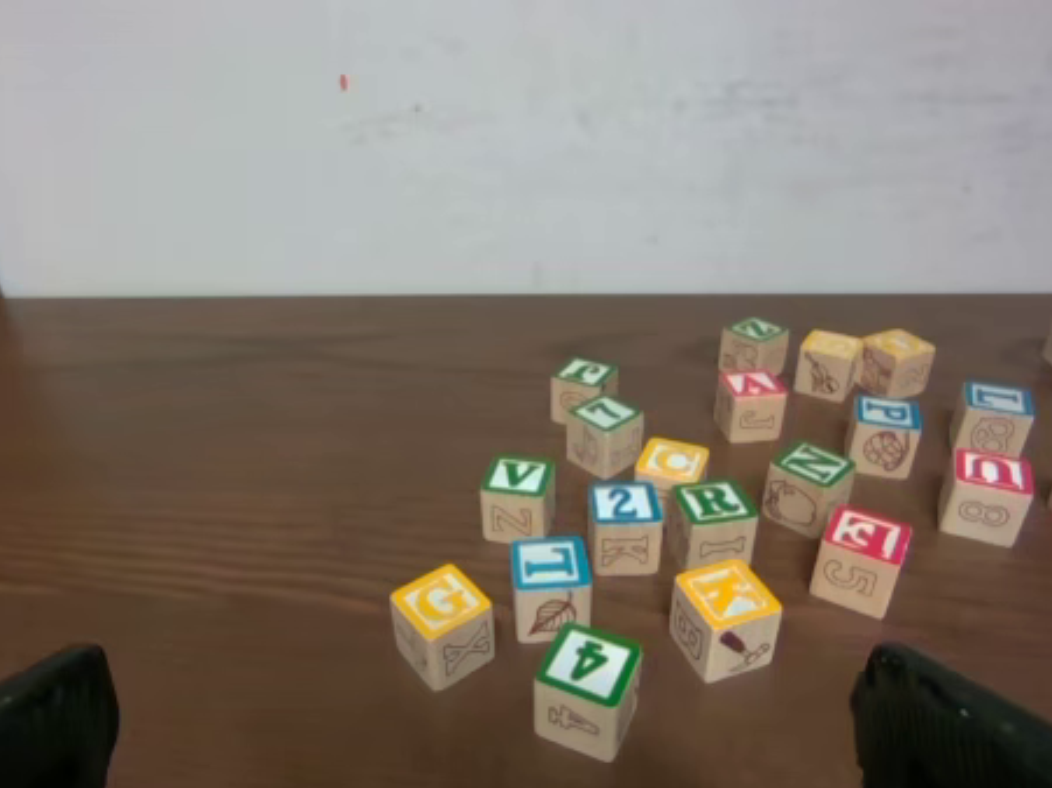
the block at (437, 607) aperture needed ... 4cm
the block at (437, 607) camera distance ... 29cm
